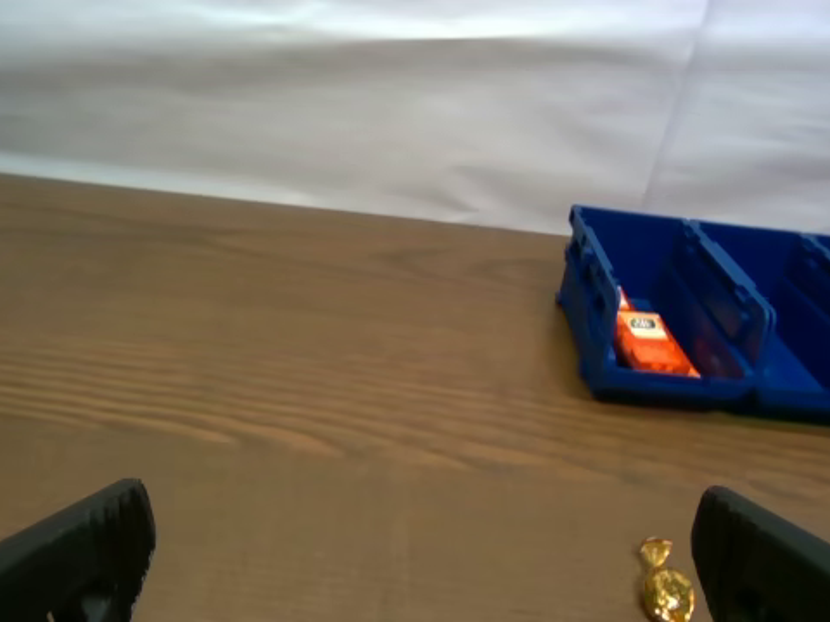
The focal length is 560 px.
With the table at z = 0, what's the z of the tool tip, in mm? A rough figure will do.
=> 163
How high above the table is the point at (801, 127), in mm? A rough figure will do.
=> 142
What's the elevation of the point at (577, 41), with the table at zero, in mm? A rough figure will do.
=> 194
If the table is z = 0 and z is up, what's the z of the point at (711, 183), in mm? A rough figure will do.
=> 79
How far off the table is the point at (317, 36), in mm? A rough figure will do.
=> 173
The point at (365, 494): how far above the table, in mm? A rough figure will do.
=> 0
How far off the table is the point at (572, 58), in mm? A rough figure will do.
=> 179
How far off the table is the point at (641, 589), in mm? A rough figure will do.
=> 0
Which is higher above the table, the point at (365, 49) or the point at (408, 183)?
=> point at (365, 49)
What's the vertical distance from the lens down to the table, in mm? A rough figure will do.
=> 245
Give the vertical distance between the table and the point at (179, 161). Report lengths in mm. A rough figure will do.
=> 35
